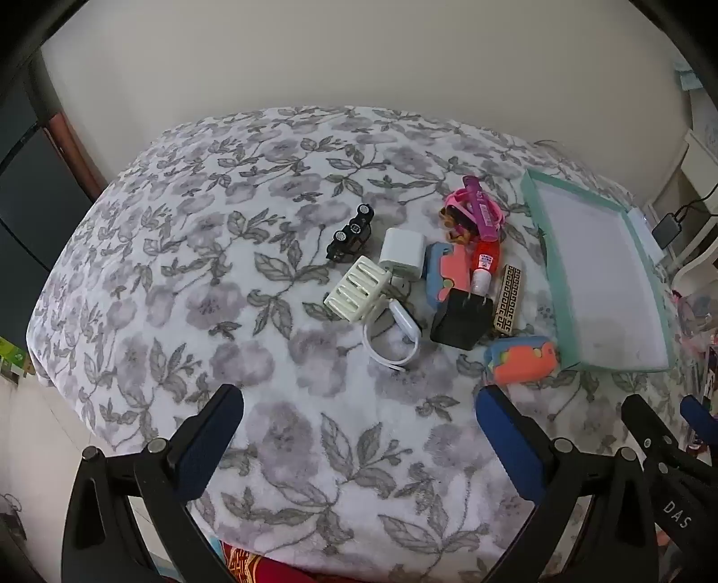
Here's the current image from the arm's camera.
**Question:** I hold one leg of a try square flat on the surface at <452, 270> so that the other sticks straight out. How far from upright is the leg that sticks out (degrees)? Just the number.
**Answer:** 4

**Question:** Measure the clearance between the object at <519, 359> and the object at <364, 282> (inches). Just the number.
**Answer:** 4.0

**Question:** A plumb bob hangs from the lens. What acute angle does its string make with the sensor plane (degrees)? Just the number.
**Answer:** 60

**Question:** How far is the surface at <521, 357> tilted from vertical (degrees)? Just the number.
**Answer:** 87

